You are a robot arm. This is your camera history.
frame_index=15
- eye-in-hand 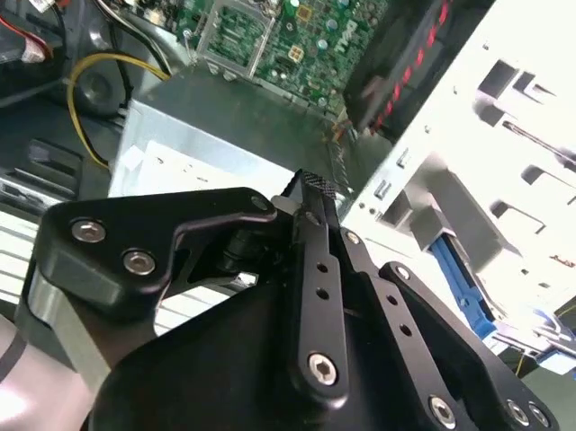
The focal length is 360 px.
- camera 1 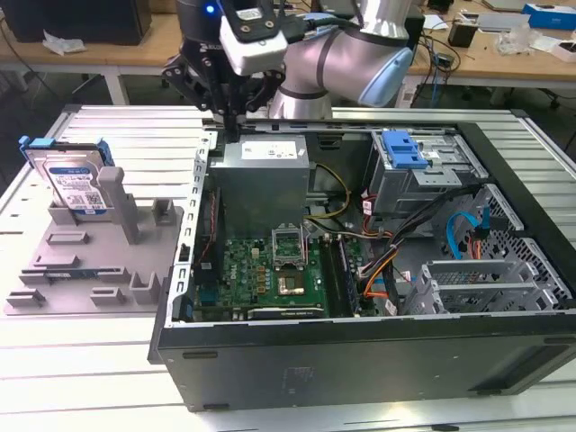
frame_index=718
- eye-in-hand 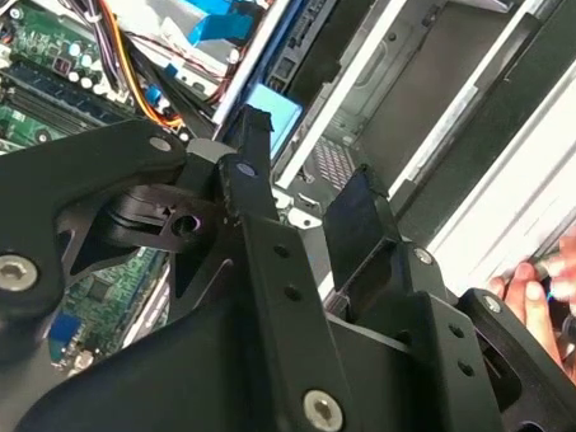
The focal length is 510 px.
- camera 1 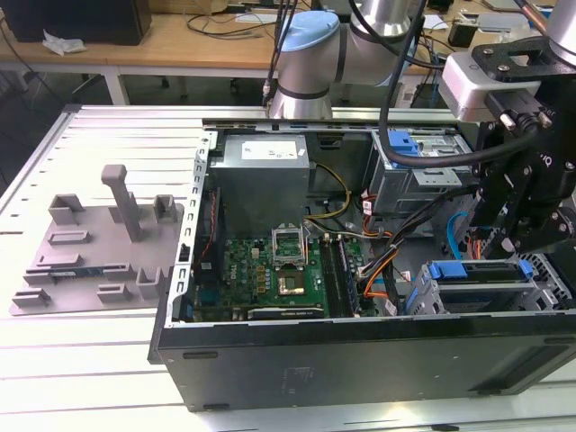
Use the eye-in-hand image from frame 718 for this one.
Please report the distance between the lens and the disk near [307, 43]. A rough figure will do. 0.20 m
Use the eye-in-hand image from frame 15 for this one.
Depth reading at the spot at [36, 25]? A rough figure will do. 0.30 m
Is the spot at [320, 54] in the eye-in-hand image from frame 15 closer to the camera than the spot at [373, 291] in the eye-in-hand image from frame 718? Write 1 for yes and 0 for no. 0
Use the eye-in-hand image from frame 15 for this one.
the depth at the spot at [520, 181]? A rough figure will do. 0.37 m
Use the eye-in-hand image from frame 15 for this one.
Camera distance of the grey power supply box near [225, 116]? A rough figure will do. 0.23 m
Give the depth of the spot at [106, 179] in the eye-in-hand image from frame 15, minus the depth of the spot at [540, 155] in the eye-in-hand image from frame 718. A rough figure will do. -0.13 m
